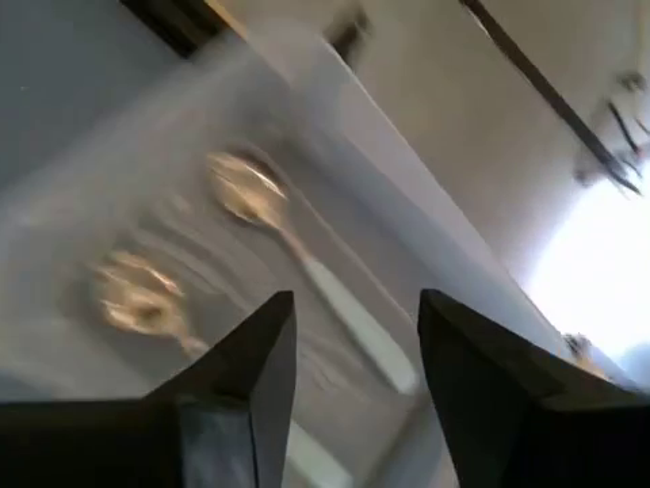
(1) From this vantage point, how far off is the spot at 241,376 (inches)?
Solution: The camera is 2.5 inches from the spot at 241,376.
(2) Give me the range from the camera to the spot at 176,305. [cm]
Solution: Depth: 20.0 centimeters.
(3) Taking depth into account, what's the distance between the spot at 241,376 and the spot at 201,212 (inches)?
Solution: They're about 6.1 inches apart.
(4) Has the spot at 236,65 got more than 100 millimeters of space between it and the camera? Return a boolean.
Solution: True
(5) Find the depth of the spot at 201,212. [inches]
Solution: Depth: 8.2 inches.
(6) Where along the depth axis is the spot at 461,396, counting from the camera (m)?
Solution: Close to 0.082 meters.
